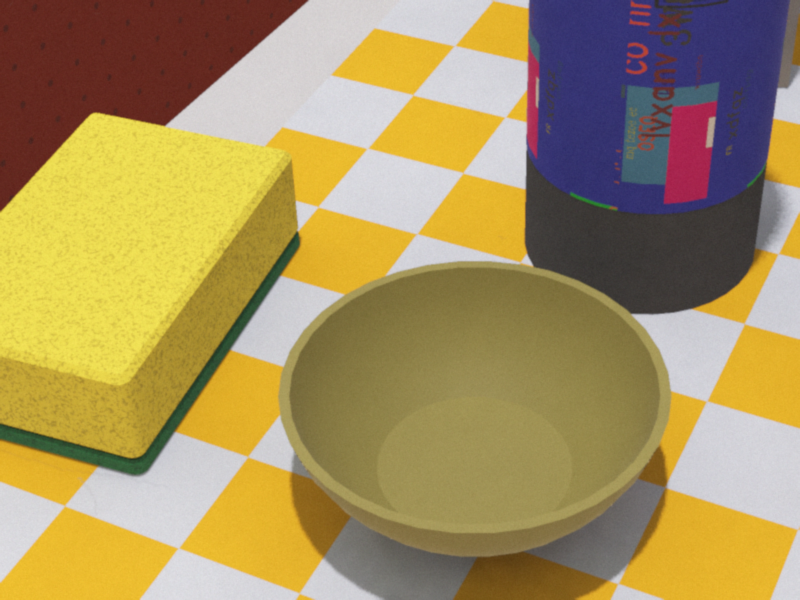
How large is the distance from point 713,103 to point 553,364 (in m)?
0.09

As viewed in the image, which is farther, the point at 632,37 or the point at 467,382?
the point at 467,382

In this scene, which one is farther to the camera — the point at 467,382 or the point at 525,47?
the point at 525,47

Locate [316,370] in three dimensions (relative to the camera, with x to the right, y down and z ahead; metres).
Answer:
(-0.024, 0.020, 0.453)

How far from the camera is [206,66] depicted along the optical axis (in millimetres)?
1167

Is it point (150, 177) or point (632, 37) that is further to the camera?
point (150, 177)

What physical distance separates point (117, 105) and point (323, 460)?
693 millimetres

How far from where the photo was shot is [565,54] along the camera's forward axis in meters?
0.46

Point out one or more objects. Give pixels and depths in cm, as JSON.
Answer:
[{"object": "bowl", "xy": [474, 405], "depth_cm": 47.2}]

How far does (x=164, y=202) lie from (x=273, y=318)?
51 mm

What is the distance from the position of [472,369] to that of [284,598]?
94mm

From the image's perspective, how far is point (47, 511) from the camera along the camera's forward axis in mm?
452

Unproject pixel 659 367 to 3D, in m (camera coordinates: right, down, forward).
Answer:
(0.070, 0.018, 0.436)

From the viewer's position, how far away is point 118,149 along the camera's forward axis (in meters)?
0.52

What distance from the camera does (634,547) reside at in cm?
43.4

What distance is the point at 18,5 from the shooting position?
96.5cm

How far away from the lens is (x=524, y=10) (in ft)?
2.13

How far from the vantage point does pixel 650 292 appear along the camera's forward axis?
0.50m
